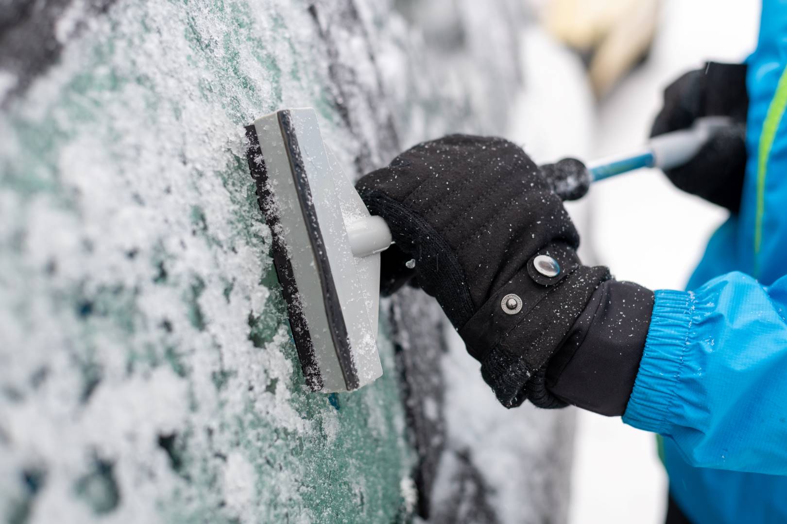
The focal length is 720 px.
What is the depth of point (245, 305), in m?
0.421
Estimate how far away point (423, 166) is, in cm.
47.5
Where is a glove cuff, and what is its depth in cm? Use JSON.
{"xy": [530, 325], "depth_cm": 45.6}
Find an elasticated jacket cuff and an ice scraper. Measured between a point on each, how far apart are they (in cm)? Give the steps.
Elasticated jacket cuff: at (661, 362), depth ≈ 46.6 cm
Ice scraper: at (318, 250), depth ≈ 41.5 cm
Gap in the image plane ≈ 22.8 cm
Depth gap = 46.6 − 41.5 = 5.1 cm
Distance = √(gap in the image plane² + depth gap²) = √(22.8² + 5.1²) = 23.4 cm
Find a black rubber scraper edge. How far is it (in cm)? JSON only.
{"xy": [285, 264], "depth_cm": 43.2}
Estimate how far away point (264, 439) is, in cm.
42.1
